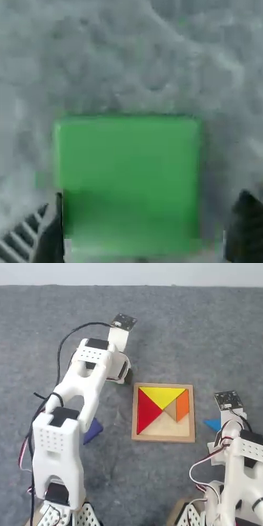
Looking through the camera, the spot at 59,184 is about 0.12 metres away.
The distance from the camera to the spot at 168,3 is 0.12 metres.
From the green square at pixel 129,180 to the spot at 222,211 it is 0.03 metres.
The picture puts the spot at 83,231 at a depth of 0.12 metres.
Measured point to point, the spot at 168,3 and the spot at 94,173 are 0.04 metres apart.
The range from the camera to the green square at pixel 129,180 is 0.12 metres.
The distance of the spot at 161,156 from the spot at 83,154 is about 0.02 metres.
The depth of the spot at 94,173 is 0.12 metres.
